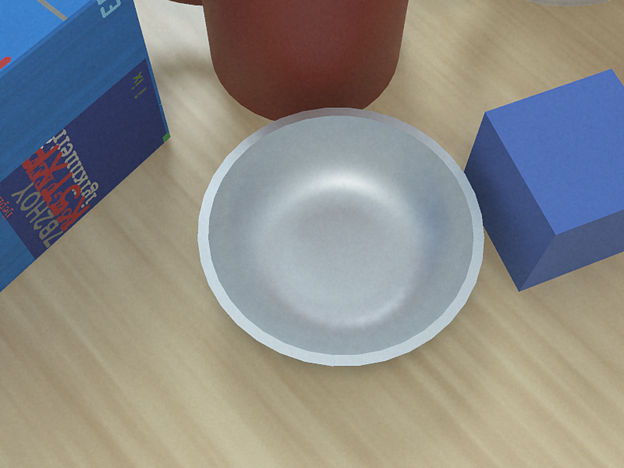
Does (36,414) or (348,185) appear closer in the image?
(36,414)

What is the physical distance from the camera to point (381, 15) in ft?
0.789

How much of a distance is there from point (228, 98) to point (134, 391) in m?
0.104

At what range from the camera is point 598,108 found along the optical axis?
0.233 meters

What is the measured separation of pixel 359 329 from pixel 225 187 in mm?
57

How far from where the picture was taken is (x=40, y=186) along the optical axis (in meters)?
0.233

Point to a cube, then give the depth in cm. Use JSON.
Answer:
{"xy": [553, 179], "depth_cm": 22.3}

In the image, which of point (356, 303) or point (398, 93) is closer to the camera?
point (356, 303)

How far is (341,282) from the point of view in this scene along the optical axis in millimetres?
250

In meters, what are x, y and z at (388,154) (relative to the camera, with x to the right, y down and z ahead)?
(0.024, -0.025, 0.258)

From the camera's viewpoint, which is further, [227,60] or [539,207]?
[227,60]

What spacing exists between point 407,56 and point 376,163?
5.2 cm

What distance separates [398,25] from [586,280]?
98 millimetres

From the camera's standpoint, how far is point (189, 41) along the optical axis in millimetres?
293

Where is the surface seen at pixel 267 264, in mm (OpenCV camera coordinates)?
(-14, 9, 251)

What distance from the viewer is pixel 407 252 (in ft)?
0.833

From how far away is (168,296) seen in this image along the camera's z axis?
0.252m

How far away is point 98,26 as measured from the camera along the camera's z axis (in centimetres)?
21.0
